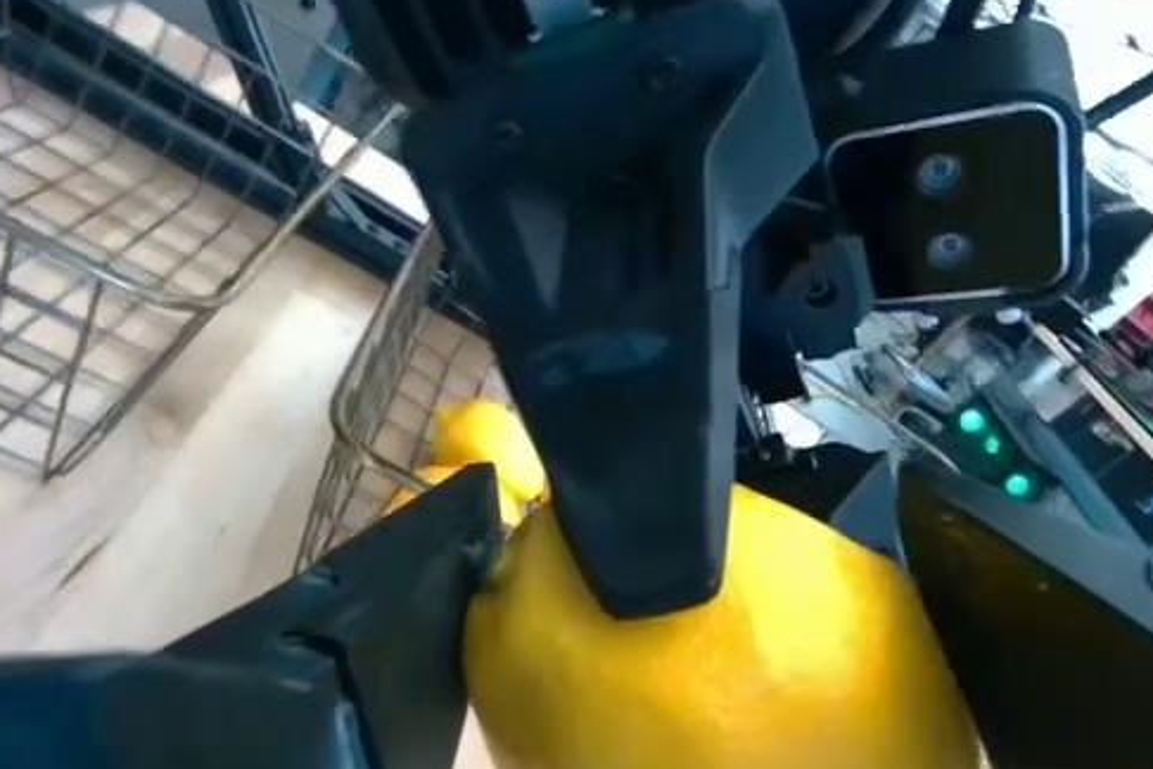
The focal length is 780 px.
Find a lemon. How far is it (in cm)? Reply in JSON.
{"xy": [774, 696], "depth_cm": 7.6}
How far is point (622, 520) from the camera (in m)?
0.084
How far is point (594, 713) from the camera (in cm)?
7.9
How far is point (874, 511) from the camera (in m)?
0.167
